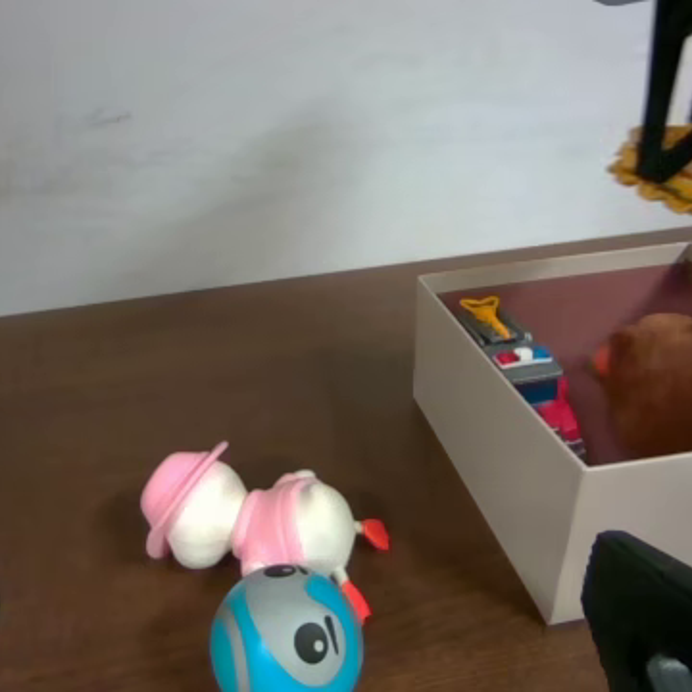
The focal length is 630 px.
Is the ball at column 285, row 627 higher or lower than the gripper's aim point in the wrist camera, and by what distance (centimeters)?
Down 11.3 centimetres.

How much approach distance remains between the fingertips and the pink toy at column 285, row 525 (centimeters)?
14.9 centimetres.

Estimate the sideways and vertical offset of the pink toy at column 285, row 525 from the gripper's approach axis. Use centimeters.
Left 0.4 centimetres and down 12.6 centimetres.

